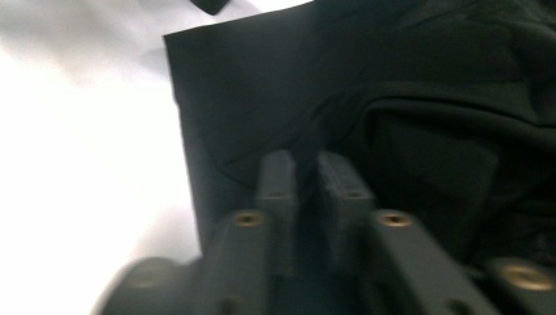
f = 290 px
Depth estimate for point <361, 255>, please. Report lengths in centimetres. 7.6 centimetres, roughly.
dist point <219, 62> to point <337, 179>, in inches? Close to 3.8 inches.
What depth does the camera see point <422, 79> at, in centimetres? Looks like 14.0 centimetres.
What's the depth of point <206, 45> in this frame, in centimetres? That's 15.1 centimetres.
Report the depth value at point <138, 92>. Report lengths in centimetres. The depth is 15.8 centimetres.
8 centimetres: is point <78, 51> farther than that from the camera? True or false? true
